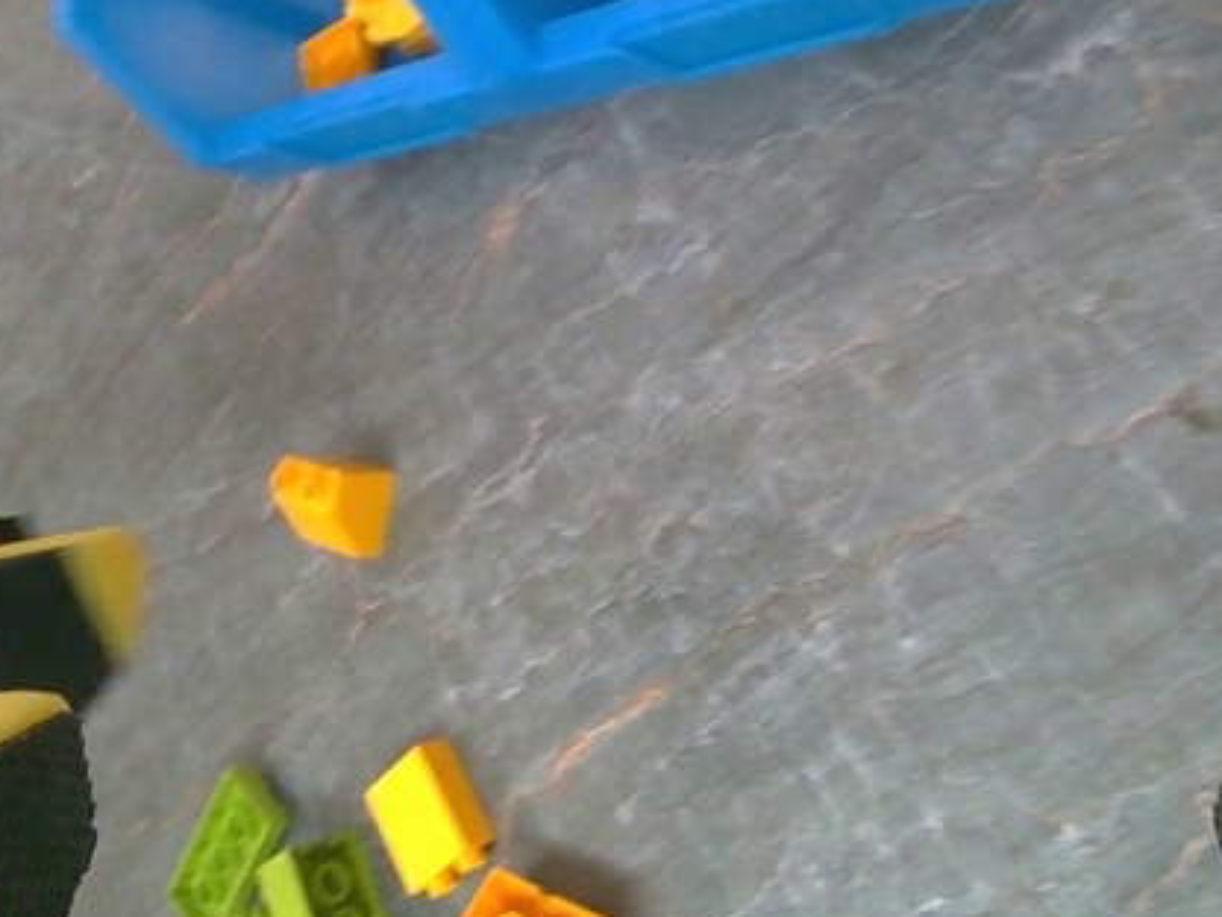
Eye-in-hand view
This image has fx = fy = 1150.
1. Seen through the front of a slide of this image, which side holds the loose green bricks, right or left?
left
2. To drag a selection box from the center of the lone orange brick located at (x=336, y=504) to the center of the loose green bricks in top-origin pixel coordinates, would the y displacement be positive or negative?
positive
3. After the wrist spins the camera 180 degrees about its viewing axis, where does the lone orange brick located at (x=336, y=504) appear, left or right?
right
